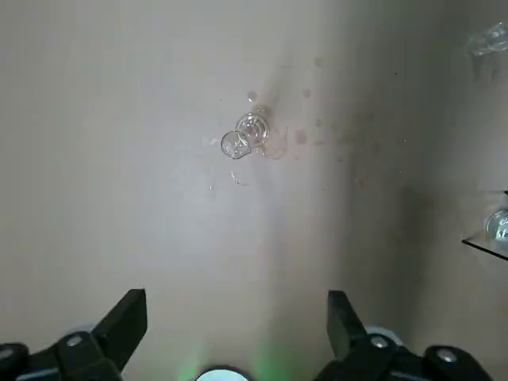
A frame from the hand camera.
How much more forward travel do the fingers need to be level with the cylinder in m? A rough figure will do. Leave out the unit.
0.42
